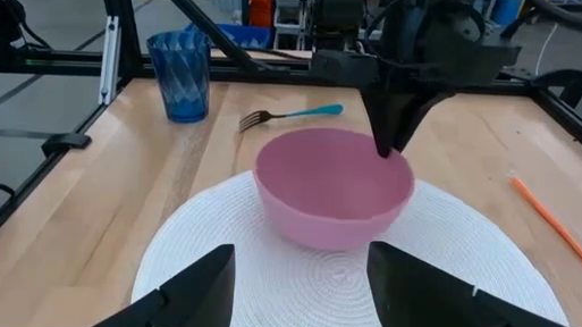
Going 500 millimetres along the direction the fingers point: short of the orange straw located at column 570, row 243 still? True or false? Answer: false
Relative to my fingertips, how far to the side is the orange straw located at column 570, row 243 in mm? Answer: right: 302
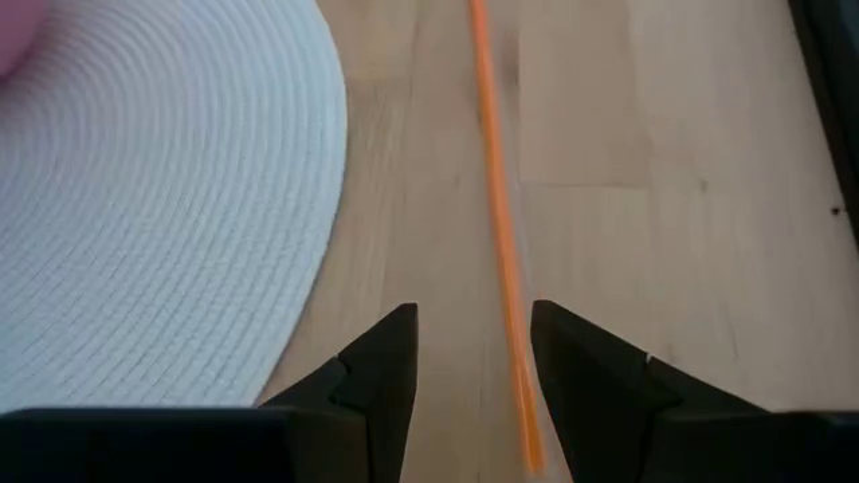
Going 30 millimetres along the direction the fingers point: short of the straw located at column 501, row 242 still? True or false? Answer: true
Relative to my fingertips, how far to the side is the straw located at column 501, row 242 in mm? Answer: right: 15
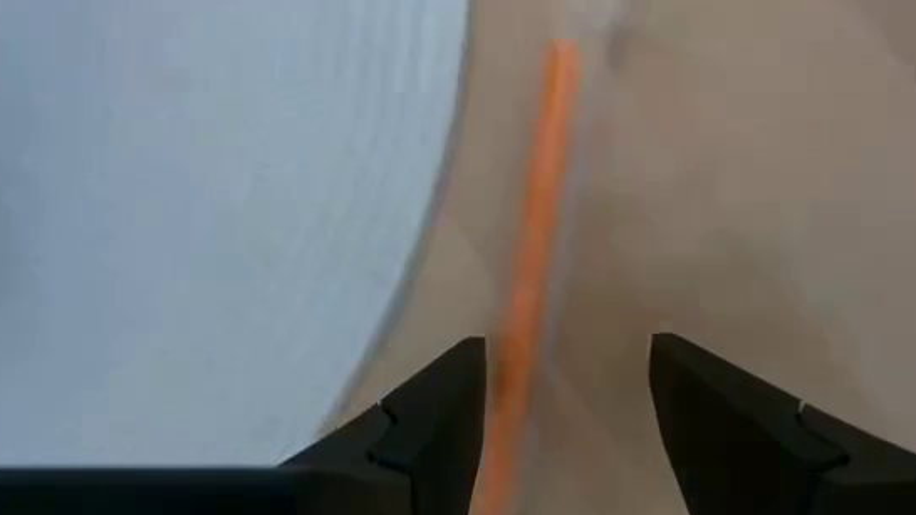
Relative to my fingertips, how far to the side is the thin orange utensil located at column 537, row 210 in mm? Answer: left: 5
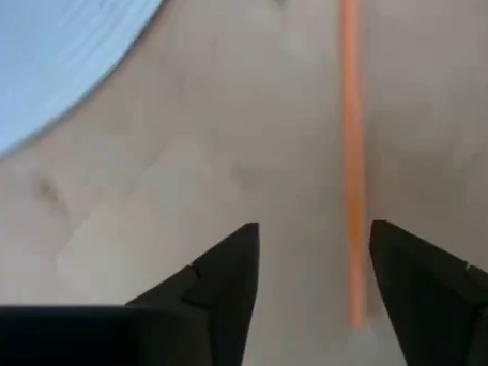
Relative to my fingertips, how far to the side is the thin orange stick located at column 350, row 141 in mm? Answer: right: 13
